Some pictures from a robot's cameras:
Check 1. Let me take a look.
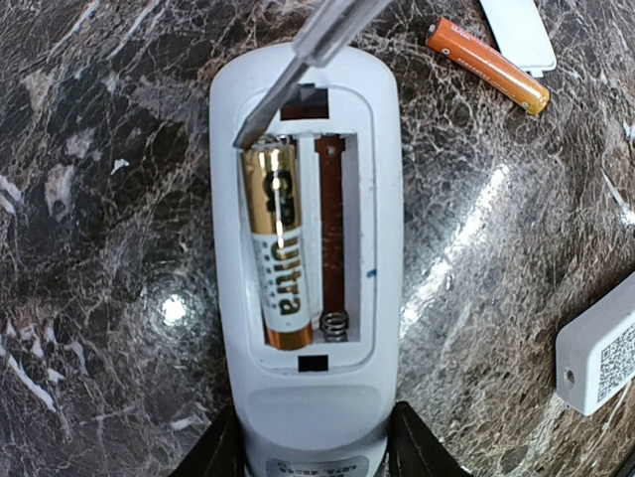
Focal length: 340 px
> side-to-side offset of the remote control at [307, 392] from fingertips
Left 0.3 cm
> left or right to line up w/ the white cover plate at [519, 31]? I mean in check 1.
Right
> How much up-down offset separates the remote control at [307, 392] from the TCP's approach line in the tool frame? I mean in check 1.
Up 2.4 cm
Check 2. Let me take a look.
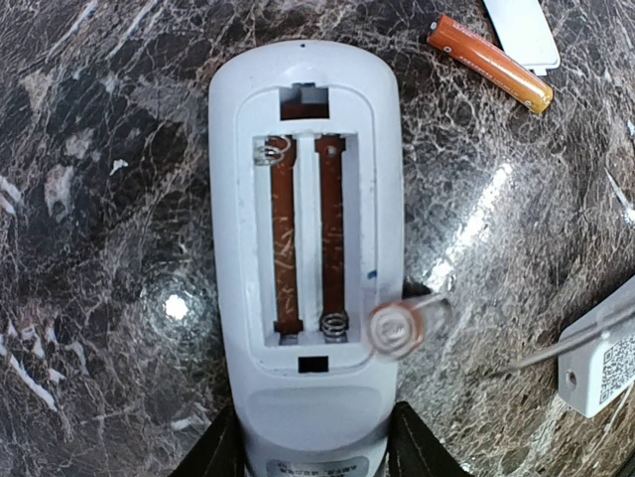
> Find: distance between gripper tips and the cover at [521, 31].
Around 14.1 cm
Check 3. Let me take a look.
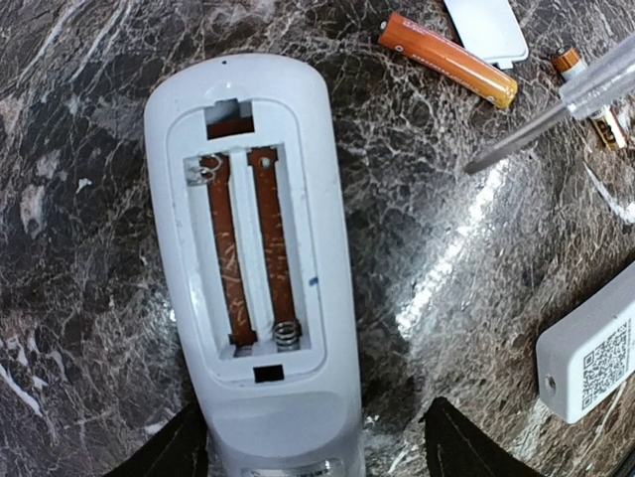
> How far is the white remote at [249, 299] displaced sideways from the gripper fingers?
Left 1.6 cm
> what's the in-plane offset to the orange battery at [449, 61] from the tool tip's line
Right 3.6 cm, up 10.0 cm
